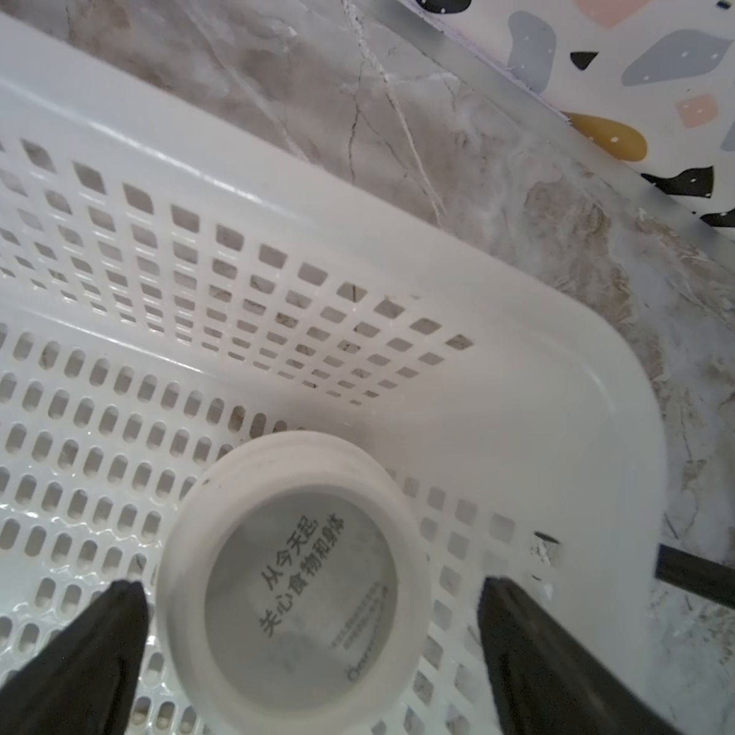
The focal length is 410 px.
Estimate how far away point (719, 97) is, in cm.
21.3
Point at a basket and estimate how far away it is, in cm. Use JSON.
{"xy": [56, 289], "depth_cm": 14.6}
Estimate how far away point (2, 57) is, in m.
0.072
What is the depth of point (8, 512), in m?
0.153
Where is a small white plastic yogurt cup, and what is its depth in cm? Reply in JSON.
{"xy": [293, 575], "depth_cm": 11.0}
